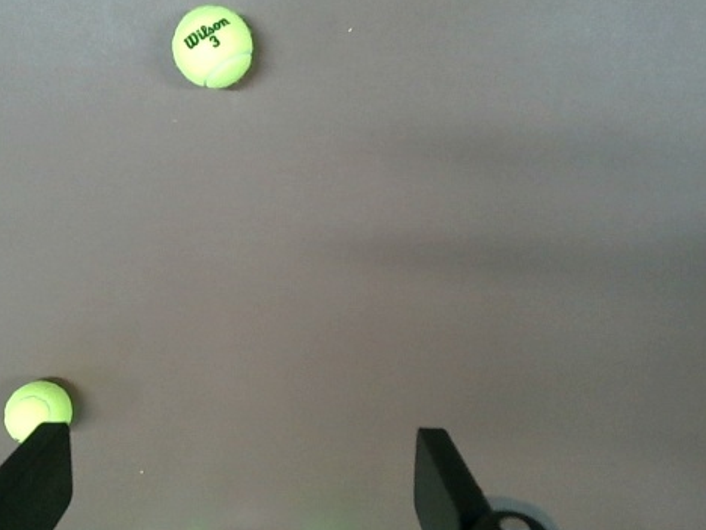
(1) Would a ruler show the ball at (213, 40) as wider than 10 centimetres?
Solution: no
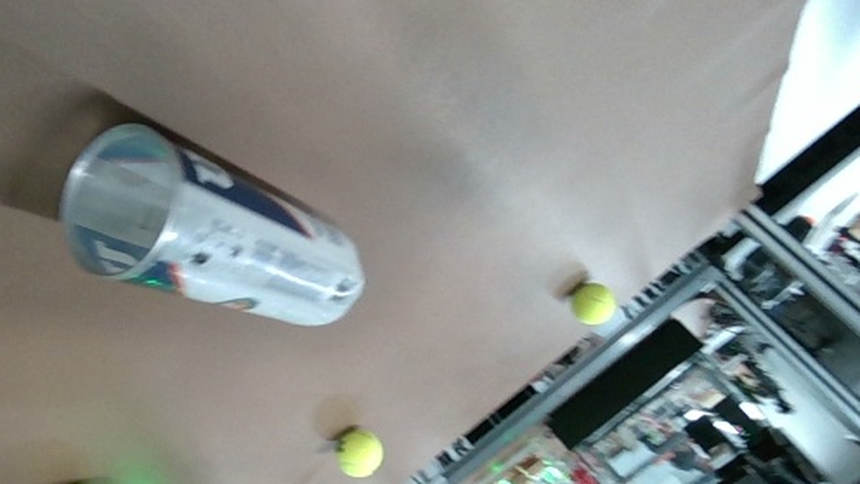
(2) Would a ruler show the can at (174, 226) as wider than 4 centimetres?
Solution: yes
